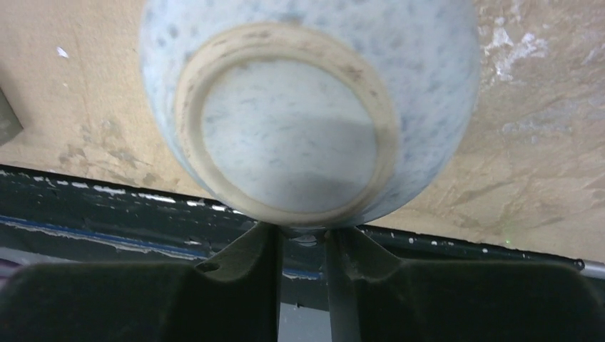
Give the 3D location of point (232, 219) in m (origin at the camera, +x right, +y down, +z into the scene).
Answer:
(-0.055, 0.032, 0.228)

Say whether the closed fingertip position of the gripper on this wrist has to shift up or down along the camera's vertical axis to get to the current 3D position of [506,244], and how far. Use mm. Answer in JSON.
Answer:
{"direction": "down", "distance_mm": 30}

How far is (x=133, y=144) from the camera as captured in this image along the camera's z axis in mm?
201

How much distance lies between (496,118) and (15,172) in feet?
1.09

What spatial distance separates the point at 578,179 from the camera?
0.16m

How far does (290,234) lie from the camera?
0.368 ft

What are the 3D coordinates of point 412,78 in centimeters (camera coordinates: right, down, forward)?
(2.1, -2.0, 6.3)

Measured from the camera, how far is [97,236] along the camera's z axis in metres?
0.27

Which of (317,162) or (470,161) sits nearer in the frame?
(317,162)

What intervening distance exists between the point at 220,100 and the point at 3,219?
1.114 ft

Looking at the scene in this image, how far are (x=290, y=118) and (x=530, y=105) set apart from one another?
0.13m

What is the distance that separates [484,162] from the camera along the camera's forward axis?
16.4 centimetres

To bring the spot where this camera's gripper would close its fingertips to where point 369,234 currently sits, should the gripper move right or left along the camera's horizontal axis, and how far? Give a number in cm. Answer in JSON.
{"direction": "right", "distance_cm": 4.4}

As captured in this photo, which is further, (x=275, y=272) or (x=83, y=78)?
(x=83, y=78)

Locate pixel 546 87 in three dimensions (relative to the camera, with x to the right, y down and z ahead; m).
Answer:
(0.105, -0.039, 0.135)

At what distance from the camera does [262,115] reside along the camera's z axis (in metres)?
0.07

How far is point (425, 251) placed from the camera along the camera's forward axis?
21.2cm

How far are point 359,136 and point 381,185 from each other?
16mm

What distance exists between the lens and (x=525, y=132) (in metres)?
0.15

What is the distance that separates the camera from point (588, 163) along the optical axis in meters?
0.15

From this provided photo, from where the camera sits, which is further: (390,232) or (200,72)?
(390,232)

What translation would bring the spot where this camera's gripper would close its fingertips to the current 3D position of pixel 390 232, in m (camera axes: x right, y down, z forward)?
(0.058, 0.023, 0.061)

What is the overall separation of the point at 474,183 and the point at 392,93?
13.5cm

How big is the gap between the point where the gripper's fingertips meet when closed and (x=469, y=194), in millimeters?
100

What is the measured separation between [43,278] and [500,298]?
1.93 inches

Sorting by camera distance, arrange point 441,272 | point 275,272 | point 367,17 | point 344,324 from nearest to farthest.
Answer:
point 441,272, point 367,17, point 344,324, point 275,272

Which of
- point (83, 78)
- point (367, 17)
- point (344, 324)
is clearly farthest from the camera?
point (83, 78)
